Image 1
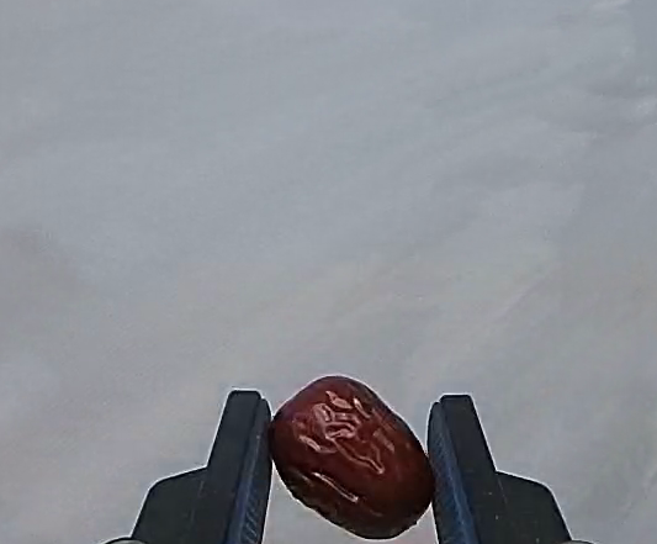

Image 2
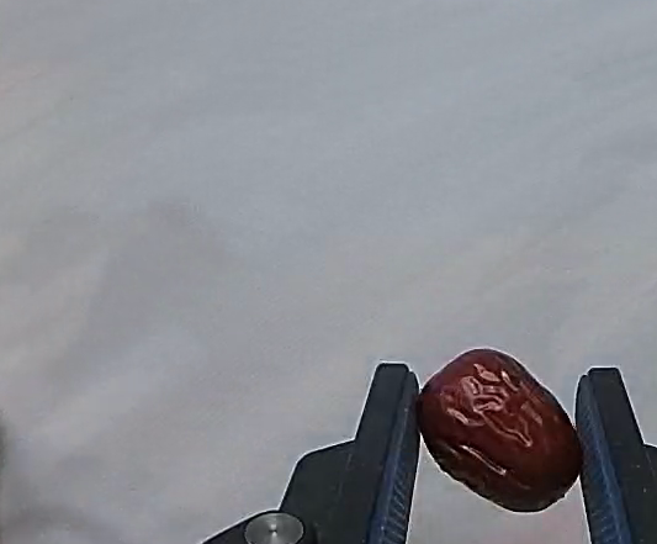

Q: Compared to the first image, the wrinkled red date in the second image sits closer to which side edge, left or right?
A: right
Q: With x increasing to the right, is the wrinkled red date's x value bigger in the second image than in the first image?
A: yes
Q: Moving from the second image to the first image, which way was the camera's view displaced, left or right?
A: right
